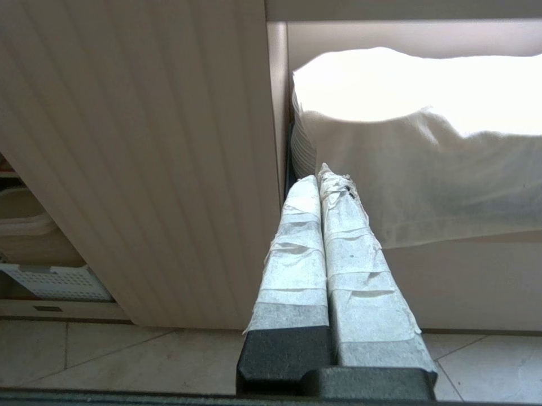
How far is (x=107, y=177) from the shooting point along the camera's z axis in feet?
1.824

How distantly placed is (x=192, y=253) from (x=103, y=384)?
0.488 m

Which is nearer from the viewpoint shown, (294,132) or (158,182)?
(158,182)

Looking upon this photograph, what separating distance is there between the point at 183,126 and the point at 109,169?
154 millimetres

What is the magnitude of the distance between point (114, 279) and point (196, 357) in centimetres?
30.5

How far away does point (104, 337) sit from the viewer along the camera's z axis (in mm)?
983

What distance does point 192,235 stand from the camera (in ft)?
2.133

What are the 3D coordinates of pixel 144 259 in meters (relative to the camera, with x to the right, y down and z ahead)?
(-0.249, 0.112, 0.719)

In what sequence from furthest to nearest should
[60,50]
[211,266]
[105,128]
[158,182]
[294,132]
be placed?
[211,266]
[294,132]
[158,182]
[105,128]
[60,50]

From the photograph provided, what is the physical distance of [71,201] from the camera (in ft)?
1.993

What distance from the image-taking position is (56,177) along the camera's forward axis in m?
0.566

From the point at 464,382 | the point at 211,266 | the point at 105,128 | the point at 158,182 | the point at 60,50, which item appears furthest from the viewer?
the point at 464,382

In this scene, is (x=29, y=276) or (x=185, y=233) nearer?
(x=185, y=233)

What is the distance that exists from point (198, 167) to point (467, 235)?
0.474m

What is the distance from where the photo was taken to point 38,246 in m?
0.798

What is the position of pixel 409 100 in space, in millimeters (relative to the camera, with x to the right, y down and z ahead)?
(217, -161, 558)

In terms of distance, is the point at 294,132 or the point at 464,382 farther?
the point at 464,382

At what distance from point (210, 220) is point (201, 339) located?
0.484 metres

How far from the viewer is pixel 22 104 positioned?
0.462 metres

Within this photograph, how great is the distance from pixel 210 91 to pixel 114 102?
0.406 ft

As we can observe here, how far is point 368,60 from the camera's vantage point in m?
0.656

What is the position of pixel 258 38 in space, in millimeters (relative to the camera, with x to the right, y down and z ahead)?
(-13, -169, 371)

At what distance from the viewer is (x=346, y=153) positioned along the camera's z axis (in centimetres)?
57.4
